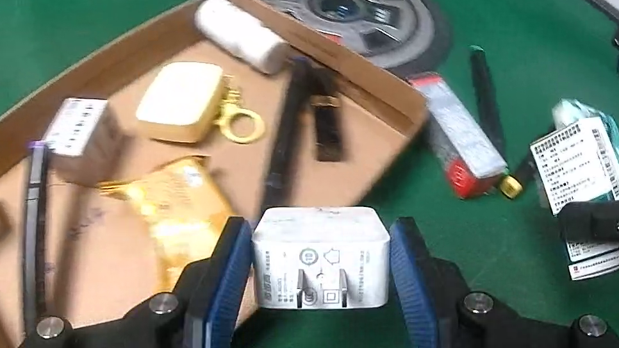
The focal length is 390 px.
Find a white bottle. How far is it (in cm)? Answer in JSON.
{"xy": [239, 36], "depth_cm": 29.4}
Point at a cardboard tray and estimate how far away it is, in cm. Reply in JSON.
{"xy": [374, 82], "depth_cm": 27.3}
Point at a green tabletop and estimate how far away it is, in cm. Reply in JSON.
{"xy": [546, 25], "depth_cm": 42.3}
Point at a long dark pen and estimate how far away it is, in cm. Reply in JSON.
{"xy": [280, 134], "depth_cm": 25.0}
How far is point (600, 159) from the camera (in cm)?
15.4
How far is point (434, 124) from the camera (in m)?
0.262
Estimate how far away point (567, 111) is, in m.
0.271
